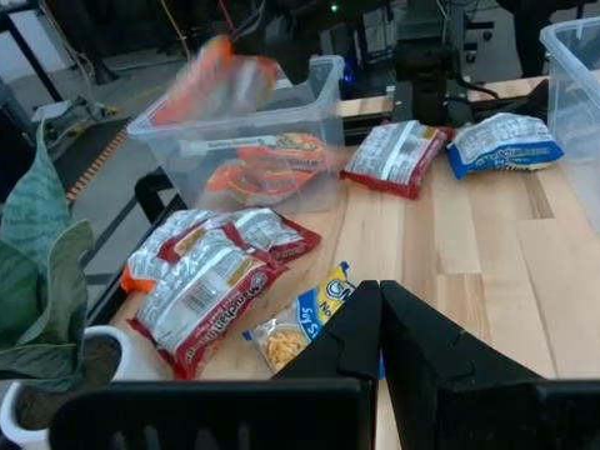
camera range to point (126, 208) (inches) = 96.5
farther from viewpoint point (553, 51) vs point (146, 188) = point (146, 188)
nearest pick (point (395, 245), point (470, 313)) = point (470, 313)
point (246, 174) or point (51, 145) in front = point (246, 174)
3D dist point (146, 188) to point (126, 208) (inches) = 76.9
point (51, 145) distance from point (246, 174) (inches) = 146.0
